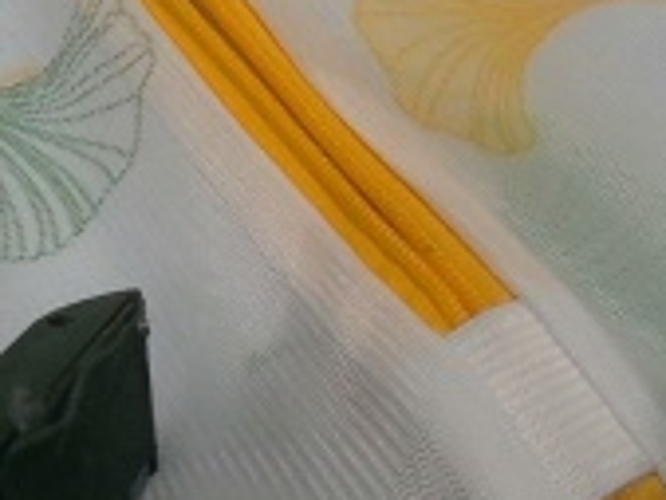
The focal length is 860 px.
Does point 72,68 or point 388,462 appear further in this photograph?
point 72,68

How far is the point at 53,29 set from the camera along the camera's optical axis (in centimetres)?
13.7

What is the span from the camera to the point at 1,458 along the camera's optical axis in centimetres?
6.4

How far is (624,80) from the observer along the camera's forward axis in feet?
0.41

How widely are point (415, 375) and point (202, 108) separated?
59mm

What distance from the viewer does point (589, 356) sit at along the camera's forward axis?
0.09 meters

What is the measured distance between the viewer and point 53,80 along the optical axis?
0.13 meters

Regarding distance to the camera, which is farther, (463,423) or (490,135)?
(490,135)

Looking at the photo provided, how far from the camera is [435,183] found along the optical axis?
0.12 m

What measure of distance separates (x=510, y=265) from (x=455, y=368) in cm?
2.4

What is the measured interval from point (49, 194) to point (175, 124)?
0.066 feet

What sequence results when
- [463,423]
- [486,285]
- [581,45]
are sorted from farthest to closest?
1. [581,45]
2. [486,285]
3. [463,423]

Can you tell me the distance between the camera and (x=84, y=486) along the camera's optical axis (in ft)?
0.24

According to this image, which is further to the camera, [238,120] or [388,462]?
[238,120]

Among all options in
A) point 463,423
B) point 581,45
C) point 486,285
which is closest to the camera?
point 463,423

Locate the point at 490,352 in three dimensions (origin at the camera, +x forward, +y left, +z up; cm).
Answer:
(9.0, -1.7, -1.1)

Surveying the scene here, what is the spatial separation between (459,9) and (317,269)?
0.05 m

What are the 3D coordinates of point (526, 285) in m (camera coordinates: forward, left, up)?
(0.099, -0.023, -0.004)

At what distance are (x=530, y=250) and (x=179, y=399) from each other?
0.159 ft

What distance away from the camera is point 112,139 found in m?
0.13

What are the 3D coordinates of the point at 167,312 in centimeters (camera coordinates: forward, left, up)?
(10.4, 2.0, -0.8)

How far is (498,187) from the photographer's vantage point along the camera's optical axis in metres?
0.12

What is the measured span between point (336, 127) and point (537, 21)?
0.122 ft
